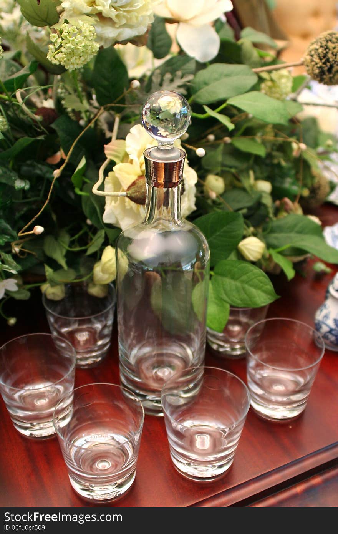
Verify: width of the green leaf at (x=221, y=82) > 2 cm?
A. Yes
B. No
A
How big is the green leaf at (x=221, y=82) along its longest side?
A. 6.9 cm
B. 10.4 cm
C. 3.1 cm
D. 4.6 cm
A
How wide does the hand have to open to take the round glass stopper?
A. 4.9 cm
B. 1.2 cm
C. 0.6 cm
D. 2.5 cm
A
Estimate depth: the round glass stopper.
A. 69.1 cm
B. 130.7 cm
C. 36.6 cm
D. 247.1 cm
A
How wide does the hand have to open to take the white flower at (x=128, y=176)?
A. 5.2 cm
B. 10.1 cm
B
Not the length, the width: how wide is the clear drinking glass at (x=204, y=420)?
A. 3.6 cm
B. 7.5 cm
B
